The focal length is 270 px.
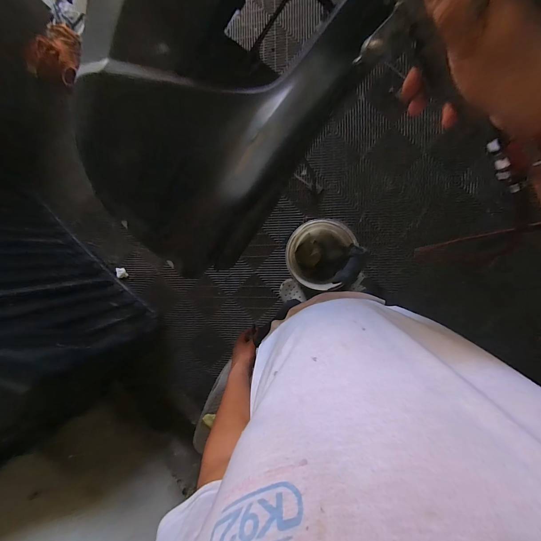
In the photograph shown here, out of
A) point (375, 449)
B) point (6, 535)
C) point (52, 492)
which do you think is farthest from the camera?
point (52, 492)

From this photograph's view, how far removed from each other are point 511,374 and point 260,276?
128.0 cm

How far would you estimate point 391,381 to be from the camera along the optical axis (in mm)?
270

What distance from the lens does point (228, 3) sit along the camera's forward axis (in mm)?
433

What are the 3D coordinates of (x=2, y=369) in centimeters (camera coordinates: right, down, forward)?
(-107.5, 39.6, 110.0)

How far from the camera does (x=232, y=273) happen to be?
1545mm

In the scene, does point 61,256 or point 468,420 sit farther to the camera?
point 61,256

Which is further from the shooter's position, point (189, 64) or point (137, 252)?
point (137, 252)

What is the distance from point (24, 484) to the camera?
1137 mm

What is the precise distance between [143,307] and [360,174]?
54.69 inches

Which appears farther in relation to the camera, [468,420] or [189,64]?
[189,64]

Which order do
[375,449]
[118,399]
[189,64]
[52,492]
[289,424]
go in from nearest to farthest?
1. [375,449]
2. [289,424]
3. [189,64]
4. [52,492]
5. [118,399]

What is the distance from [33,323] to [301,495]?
144.6 cm

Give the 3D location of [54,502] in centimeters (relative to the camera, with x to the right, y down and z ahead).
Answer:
(-96.2, 103.3, 122.1)

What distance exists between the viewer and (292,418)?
264mm

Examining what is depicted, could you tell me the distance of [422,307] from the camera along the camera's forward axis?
1.034 m

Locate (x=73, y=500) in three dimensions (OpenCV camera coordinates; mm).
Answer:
(-921, 1077, 1282)

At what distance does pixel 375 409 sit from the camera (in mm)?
246

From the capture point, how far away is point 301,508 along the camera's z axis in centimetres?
19.3

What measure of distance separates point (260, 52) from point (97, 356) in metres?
1.551

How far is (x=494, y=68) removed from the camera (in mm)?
207

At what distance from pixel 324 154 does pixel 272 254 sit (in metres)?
0.565

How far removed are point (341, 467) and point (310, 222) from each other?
1.021 metres
